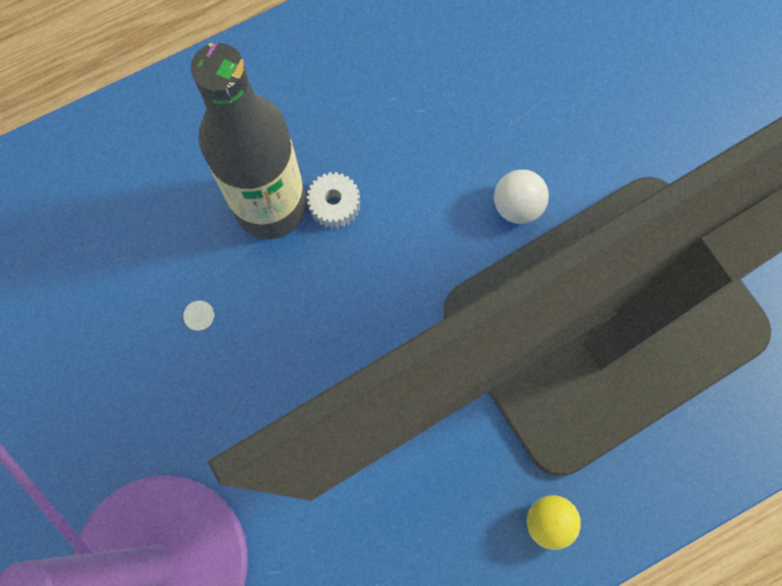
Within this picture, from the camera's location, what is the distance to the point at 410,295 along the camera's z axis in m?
0.708

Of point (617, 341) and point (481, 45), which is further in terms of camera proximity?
point (481, 45)

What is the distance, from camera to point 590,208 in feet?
2.349

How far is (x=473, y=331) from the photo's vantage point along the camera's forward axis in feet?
0.908

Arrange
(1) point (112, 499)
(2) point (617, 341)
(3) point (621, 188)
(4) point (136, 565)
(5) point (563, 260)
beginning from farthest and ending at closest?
(3) point (621, 188) > (1) point (112, 499) > (2) point (617, 341) > (4) point (136, 565) > (5) point (563, 260)

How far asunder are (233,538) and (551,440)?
9.76 inches

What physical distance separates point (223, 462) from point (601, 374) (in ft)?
1.541

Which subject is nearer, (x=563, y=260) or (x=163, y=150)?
(x=563, y=260)

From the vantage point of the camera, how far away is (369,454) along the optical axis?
496mm

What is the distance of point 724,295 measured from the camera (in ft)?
2.292

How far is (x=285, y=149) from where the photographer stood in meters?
0.594

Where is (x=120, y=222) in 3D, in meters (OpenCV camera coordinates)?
(-0.221, -0.058, 0.723)

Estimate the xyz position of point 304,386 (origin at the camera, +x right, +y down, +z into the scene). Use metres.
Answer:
(-0.067, 0.073, 0.690)

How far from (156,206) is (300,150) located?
0.126 metres

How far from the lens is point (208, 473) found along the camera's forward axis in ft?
2.211

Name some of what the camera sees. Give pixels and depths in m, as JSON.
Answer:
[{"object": "monitor", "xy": [545, 312], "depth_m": 0.346}, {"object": "ball", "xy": [553, 523], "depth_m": 0.629}]

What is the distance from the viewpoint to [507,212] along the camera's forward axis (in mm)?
695

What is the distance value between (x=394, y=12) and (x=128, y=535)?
0.481 m
